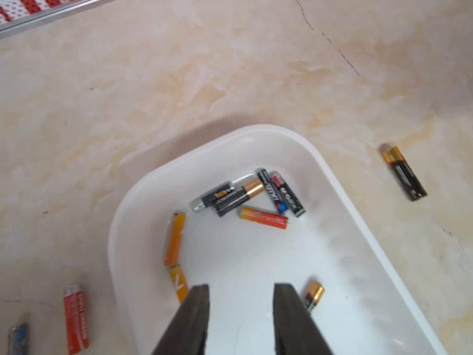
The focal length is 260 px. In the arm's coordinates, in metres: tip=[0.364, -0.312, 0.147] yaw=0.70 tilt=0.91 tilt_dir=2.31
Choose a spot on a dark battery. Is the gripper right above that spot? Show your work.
Dark battery: at (397, 163)
Going straight down, the gripper lands at: (245, 288)
Offset right in the picture ≈ 0.147 m
Offset up in the picture ≈ 0.100 m
Picture right, in the arm's axes = (cos(yaw), sin(yaw)) = (cos(0.70), sin(0.70)) = (0.765, 0.644)
Picture up, in the arm's axes = (-sin(yaw), cos(yaw)) = (-0.644, 0.765)
Move = offset right × picture right + offset up × picture up = 0.147 × (0.765, 0.644) + 0.100 × (-0.644, 0.765) = (0.048, 0.171) m
Goal = tip + move = (0.364, -0.312) + (0.048, 0.171) = (0.412, -0.141) m
Length of the move = √(0.048² + 0.171²) = 0.178 m
Lined up (within 0.02 m)? 0.178 ≥ 0.02, so no
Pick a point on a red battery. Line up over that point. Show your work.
Red battery: at (77, 324)
Going straight down, the gripper lands at: (245, 288)
Offset right in the picture ≈ -0.137 m
Offset up in the picture ≈ -0.025 m
Picture right, in the arm's axes = (cos(yaw), sin(yaw)) = (cos(0.70), sin(0.70)) = (0.765, 0.644)
Picture up, in the arm's axes = (-sin(yaw), cos(yaw)) = (-0.644, 0.765)
Move = offset right × picture right + offset up × picture up = -0.137 × (0.765, 0.644) + (-0.025) × (-0.644, 0.765) = (-0.089, -0.107) m
Goal = tip + move = (0.364, -0.312) + (-0.089, -0.107) = (0.275, -0.419) m
Length of the move = √((-0.089)² + (-0.107)²) = 0.139 m
Lined up before the move (within 0.02 m)? 0.139 ≥ 0.02, so no
